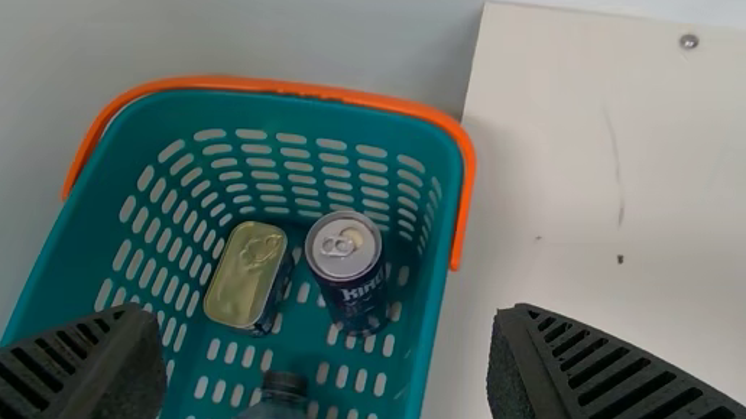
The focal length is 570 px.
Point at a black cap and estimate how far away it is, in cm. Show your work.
Location: (282, 382)
Opposite edges: (264, 378), (305, 385)
Apparent size = √((305 - 264)² + (385 - 378)²) = 42 px
Real size ≈ 3.5 cm
Distance = focal length · real size / apparent size = 570 · 3.5 / 42 = 47.5 cm
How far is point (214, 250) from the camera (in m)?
0.55
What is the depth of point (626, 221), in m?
0.41
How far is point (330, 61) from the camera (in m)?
0.60
